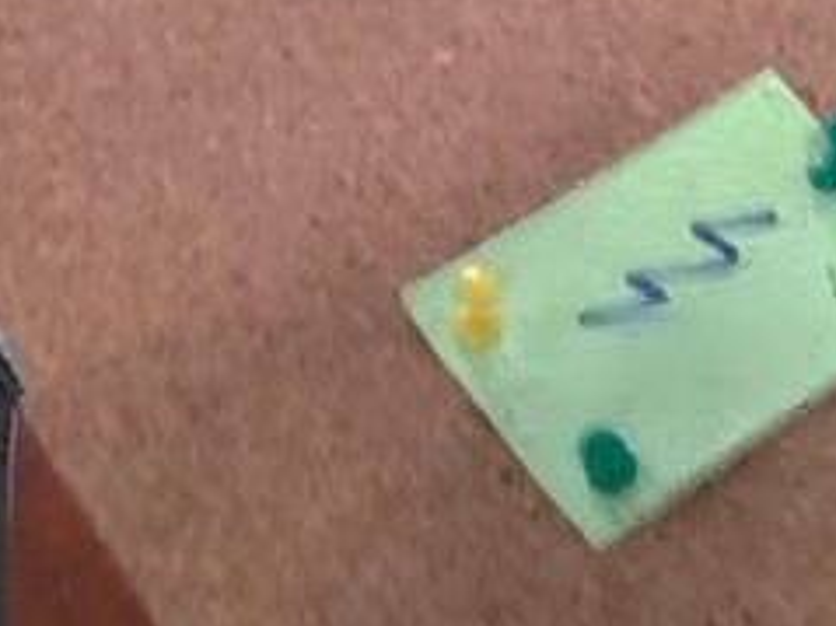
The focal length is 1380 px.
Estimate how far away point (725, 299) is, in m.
0.231
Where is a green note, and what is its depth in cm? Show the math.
Location: (799, 285)
Endpoints: (598, 176), (774, 428)
Apparent size = √((774 - 598)² + (428 - 176)²) = 307 px
Actual size ≈ 5.3 cm
Depth = focal length · actual size / apparent size = 1380 · 5.3 / 307 = 23.8 cm
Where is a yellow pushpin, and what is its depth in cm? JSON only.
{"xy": [480, 285], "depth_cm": 22.9}
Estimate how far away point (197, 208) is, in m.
0.237
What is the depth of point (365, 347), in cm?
22.3
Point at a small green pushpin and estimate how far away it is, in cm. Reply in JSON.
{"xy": [606, 452], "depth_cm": 21.3}
